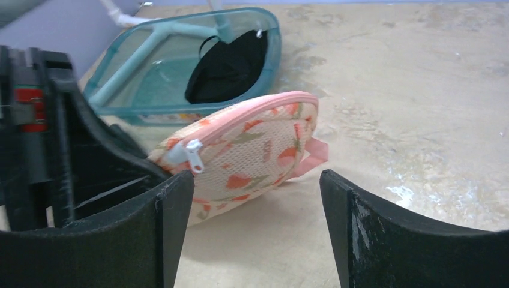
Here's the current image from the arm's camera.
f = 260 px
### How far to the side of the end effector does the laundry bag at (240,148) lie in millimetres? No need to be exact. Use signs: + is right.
-12

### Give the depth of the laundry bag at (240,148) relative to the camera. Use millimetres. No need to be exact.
193

